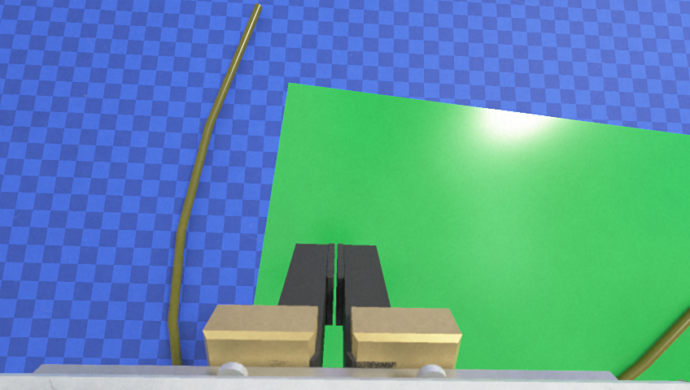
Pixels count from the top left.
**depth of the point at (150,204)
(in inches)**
around 6.4 inches

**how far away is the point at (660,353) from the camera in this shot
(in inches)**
around 6.1 inches

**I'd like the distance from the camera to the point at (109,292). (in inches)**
around 6.1 inches

